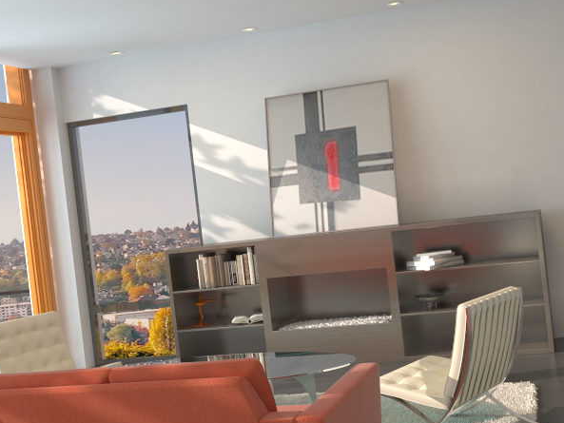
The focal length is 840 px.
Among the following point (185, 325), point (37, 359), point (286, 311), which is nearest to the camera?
point (37, 359)

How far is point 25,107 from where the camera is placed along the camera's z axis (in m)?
8.72

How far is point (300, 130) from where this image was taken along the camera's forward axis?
7923 millimetres

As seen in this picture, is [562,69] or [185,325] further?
[185,325]

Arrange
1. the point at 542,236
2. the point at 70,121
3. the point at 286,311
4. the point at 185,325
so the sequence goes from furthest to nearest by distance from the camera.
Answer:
1. the point at 70,121
2. the point at 185,325
3. the point at 286,311
4. the point at 542,236

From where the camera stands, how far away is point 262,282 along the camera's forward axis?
7580mm

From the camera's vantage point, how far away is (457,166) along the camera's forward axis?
7.66 meters

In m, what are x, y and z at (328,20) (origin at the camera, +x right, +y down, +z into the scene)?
(0.44, -1.81, 7.97)

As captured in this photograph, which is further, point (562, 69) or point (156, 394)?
point (562, 69)

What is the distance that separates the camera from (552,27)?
7.35 meters

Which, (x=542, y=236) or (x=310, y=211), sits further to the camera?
(x=310, y=211)

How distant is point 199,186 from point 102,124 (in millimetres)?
1298

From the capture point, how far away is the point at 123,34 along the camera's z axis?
7.70 m

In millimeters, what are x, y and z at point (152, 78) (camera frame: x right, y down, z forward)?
(-1304, -1345, 8603)

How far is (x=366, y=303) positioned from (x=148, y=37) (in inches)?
125

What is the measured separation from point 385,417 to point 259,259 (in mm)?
2660

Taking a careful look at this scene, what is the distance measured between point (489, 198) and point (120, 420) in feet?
16.4

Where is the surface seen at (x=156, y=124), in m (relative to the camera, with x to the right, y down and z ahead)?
(-1.28, -0.89, 8.69)

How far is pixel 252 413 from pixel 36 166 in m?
6.24

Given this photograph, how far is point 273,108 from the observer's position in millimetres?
8043

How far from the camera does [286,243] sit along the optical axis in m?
7.49

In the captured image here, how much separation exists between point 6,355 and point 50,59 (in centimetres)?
346

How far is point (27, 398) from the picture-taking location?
347 centimetres
